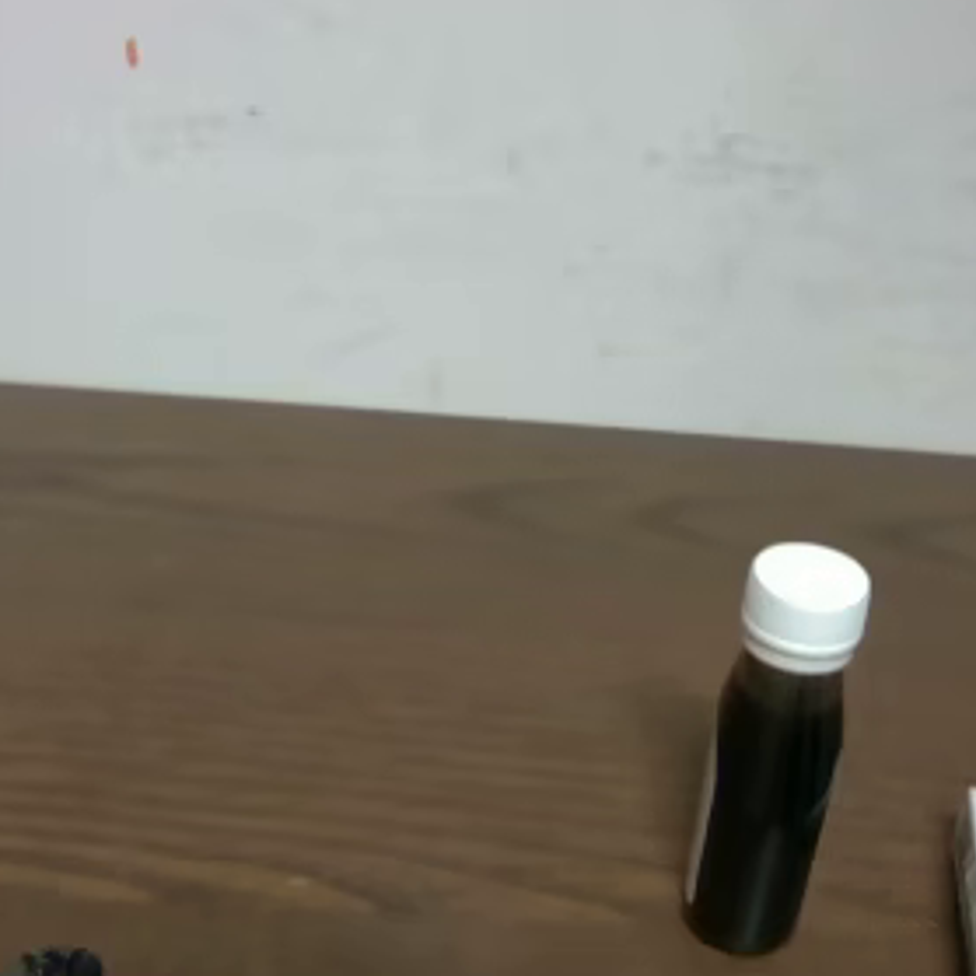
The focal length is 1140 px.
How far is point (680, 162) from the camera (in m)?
0.543
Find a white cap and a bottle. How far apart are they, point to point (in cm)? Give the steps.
White cap: pixel (809, 578), depth ≈ 27.1 cm
Bottle: pixel (778, 736), depth ≈ 28.1 cm
Difference across the image ≈ 3.9 cm
Depth difference = 28.1 - 27.1 = 1.0 cm
Straight-line distance = sqrt(difference across the image^2 + depth difference^2) = sqrt(3.9^2 + 1.0^2) = 4.0 cm
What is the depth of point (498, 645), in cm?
43.3
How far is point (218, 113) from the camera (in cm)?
52.7
